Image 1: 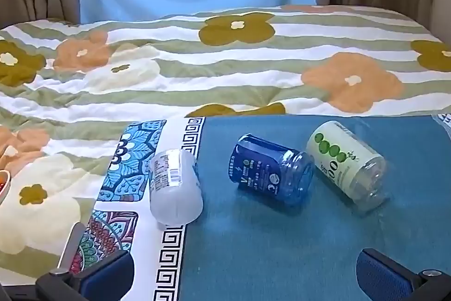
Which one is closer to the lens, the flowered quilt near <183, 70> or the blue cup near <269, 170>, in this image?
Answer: The blue cup
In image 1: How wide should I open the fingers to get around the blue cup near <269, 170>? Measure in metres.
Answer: About 0.064 m
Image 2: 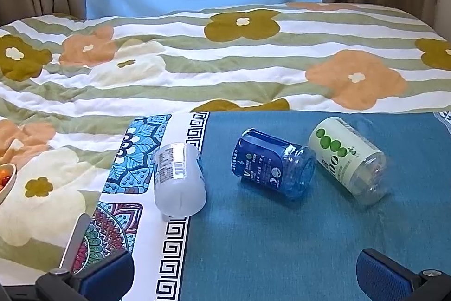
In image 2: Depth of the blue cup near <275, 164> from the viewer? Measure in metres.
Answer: About 0.393 m
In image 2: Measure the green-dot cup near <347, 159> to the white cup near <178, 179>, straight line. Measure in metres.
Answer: About 0.196 m
